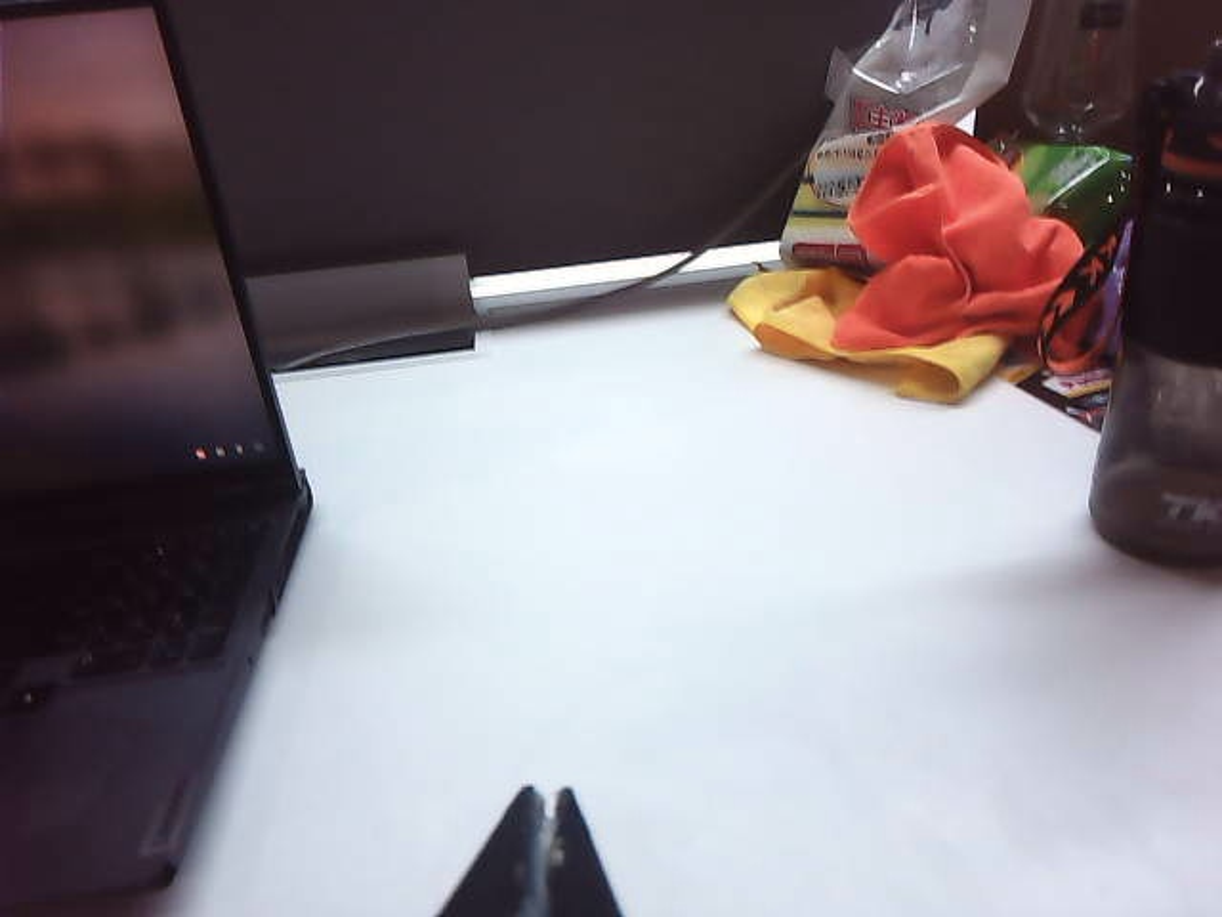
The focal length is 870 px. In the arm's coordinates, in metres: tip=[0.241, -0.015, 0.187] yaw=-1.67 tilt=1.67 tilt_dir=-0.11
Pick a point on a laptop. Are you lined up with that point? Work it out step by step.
Laptop: at (155, 491)
Spot straight below the gripper: below the picture
Offset right in the picture ≈ -0.263 m
Offset up in the picture ≈ 0.332 m
Picture right, in the arm's axes = (cos(yaw), sin(yaw)) = (cos(-1.67), sin(-1.67)) = (-0.099, -0.995)
Picture up, in the arm's axes = (-sin(yaw), cos(yaw)) = (0.995, -0.099)
Move = offset right × picture right + offset up × picture up = -0.263 × (-0.099, -0.995) + 0.332 × (0.995, -0.099) = (0.356, 0.229) m
Target = tip + move = (0.241, -0.015) + (0.356, 0.229) = (0.597, 0.214) m
Length of the move = √(0.356² + 0.229²) = 0.423 m
Lined up (within 0.02 m)? 0.423 ≥ 0.02, so no
